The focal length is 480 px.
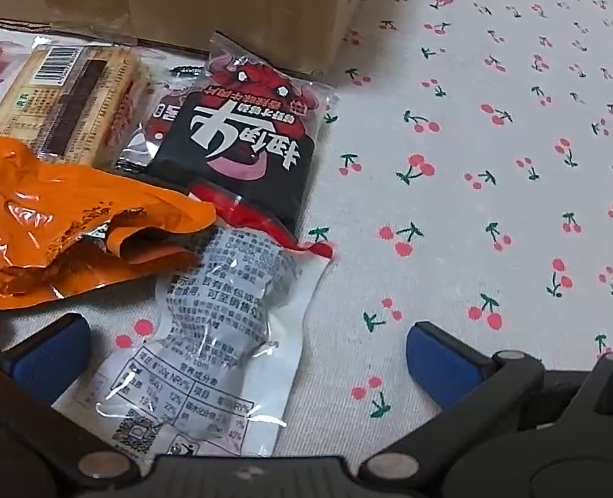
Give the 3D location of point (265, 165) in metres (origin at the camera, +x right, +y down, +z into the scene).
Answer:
(-0.014, -0.029, 0.166)

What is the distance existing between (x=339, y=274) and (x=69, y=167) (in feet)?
0.33

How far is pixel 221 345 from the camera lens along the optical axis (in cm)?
13.2

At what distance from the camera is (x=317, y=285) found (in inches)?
6.48

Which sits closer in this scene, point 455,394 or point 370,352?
point 455,394

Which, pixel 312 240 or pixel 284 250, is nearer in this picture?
pixel 284 250

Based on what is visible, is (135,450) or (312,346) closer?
(135,450)

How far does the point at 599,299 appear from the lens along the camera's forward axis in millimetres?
175

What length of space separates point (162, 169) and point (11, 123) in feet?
0.24

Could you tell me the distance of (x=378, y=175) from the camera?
0.633 ft

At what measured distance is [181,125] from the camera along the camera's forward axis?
163 mm

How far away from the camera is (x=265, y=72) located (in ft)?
0.61

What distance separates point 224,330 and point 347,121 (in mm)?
114

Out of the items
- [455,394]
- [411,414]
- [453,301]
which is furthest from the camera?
[453,301]

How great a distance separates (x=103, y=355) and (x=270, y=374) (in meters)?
0.05

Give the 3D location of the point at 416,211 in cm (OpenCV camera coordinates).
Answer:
(4.3, -1.4, 18.6)

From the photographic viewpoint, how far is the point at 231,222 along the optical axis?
0.15 metres

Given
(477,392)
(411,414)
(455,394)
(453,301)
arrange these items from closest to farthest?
(477,392) < (455,394) < (411,414) < (453,301)

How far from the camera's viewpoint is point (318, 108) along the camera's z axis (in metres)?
0.19

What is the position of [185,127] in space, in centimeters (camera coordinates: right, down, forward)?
(-4.2, -4.2, 16.3)

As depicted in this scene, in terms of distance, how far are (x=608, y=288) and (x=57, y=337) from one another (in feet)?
0.66

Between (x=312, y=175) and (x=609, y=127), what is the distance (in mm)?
181

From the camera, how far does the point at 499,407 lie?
2.94 inches
